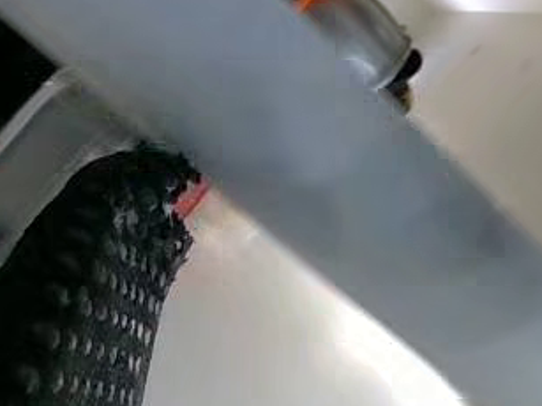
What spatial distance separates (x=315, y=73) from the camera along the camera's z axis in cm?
8.8

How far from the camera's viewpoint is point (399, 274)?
3.81 inches

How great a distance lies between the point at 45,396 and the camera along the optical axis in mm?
62

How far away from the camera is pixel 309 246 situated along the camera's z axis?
0.322 feet

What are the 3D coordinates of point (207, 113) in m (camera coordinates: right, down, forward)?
(-0.008, -0.011, 0.093)

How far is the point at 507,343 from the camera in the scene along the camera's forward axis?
9.9 cm

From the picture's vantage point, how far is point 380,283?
0.10 metres

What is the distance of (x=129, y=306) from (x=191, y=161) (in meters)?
0.02

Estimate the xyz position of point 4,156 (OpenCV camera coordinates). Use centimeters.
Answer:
(-34.6, -6.3, 97.0)

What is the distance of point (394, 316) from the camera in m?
0.10

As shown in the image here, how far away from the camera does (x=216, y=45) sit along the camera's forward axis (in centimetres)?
9.0

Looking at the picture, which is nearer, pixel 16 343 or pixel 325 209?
pixel 16 343

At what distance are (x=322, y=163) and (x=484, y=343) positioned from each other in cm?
3.5

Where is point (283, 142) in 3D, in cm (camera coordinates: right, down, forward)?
(0.2, -0.8, 9.0)

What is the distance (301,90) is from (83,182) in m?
0.03

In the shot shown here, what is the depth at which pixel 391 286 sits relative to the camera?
0.10 meters

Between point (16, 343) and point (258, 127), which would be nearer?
point (16, 343)

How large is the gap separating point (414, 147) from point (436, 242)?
0.01 m
